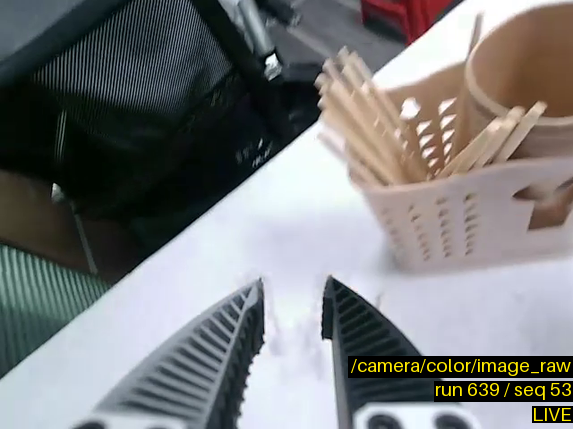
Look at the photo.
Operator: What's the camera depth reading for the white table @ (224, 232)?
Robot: approx. 415 mm
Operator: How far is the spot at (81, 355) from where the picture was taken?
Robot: approx. 421 mm
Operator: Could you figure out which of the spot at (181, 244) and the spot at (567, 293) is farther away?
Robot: the spot at (181, 244)
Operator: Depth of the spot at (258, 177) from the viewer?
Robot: approx. 435 mm
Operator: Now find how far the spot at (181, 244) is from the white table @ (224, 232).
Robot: approx. 53 mm
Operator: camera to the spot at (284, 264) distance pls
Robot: approx. 370 mm
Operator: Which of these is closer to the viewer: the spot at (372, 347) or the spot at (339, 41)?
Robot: the spot at (372, 347)
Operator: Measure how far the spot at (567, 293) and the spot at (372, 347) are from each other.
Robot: approx. 254 mm
